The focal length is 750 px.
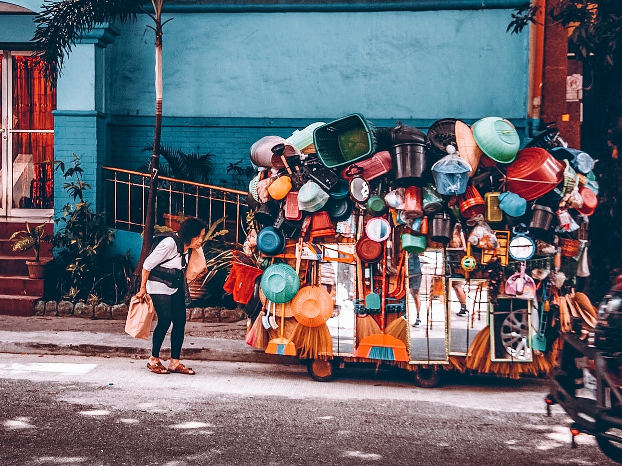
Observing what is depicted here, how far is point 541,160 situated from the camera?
7089 millimetres

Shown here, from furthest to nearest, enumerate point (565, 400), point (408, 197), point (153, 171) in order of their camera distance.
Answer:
point (153, 171), point (408, 197), point (565, 400)

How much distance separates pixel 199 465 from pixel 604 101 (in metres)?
7.18

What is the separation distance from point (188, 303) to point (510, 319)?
10.9 ft

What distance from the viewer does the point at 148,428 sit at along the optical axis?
5962mm

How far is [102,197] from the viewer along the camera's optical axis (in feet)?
38.8

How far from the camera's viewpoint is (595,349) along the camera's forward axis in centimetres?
449

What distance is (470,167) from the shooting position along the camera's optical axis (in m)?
7.14

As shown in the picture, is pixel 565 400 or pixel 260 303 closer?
pixel 565 400

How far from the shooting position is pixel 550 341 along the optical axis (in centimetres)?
742

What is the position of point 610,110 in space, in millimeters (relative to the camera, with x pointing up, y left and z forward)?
(1506, -3671, 9125)

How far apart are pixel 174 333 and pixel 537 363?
3704 mm

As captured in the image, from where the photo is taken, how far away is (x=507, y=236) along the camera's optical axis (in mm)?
7214

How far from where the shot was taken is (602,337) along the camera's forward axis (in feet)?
14.7

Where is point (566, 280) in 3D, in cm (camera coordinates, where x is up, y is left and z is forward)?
(-49, -261, 762)

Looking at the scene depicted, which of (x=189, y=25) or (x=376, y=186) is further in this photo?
(x=189, y=25)

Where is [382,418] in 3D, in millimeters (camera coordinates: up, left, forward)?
(-1573, -607, 6351)

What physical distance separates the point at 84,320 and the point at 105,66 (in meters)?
4.20

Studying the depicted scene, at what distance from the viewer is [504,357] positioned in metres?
7.28

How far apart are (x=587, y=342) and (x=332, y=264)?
314cm

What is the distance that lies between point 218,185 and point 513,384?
6075 millimetres

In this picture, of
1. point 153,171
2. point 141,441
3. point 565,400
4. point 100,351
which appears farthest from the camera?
point 153,171

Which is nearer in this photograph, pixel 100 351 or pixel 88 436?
pixel 88 436
